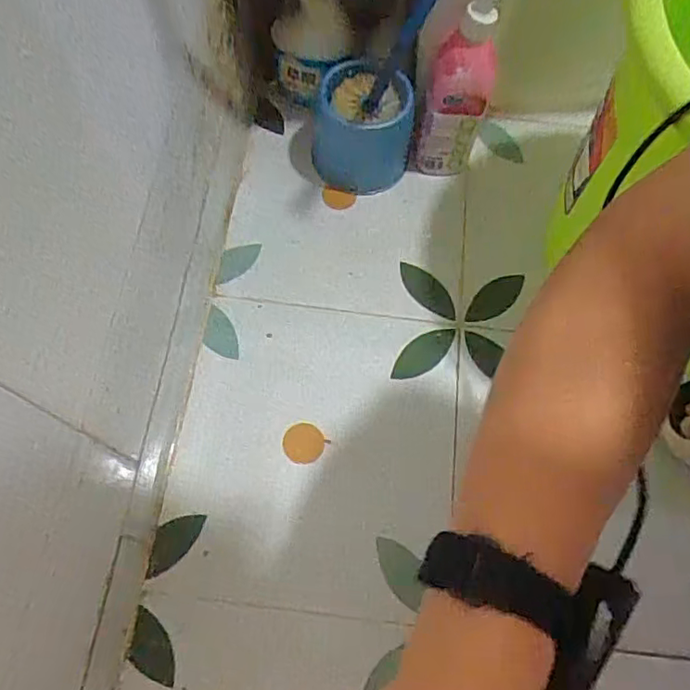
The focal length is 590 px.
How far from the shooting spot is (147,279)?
502mm

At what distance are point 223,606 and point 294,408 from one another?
0.194 metres

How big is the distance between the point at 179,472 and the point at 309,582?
16.1 centimetres

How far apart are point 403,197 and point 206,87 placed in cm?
27.0

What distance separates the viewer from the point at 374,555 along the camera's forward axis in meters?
0.544

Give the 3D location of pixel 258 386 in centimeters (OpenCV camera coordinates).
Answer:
(-9.0, 4.3, 60.7)

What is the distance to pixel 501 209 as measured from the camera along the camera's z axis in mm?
797

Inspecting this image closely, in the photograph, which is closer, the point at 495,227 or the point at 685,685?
the point at 685,685

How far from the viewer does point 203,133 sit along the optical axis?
561 mm

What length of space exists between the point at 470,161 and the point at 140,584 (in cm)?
57.1

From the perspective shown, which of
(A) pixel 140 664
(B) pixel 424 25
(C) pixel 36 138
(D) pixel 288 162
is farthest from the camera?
(D) pixel 288 162

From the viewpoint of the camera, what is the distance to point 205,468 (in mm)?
568

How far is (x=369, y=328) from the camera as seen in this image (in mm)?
632

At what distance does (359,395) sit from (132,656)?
1.013 ft

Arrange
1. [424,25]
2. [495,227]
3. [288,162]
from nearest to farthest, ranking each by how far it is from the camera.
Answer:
[424,25]
[288,162]
[495,227]

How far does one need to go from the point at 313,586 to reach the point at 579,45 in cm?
62.1

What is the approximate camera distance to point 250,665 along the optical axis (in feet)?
1.667

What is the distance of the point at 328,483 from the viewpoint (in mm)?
559

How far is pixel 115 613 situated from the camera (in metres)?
0.507

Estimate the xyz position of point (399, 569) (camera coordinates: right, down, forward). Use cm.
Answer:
(5.0, 20.7, 54.0)

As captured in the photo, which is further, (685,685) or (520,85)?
(520,85)

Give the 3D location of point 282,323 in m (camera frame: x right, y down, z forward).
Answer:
(-0.067, -0.023, 0.624)
